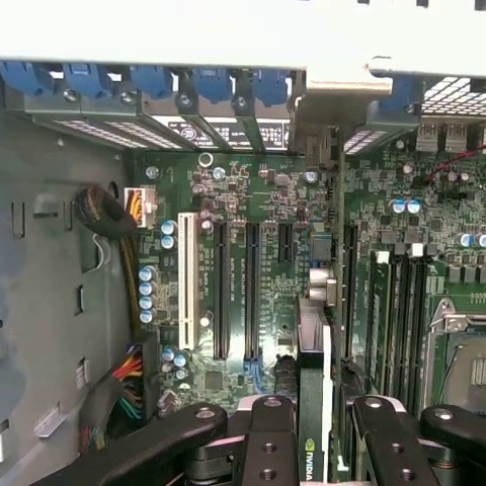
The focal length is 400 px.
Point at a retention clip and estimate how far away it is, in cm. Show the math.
Location: (156, 78)
Edge pixels: (132, 82), (172, 82)
Span in pixels = 172 - 132 = 40 px
Physical span ≈ 1.3 cm
Distance from the camera = focal length × physical span / span in pixels = 400 × 1.3 / 40 = 13.0 cm
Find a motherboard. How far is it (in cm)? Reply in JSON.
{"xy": [276, 201], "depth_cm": 25.6}
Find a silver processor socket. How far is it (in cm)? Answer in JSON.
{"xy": [484, 354], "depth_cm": 27.0}
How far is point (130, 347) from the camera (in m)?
0.240
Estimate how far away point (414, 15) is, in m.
0.102
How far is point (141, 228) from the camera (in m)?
0.253
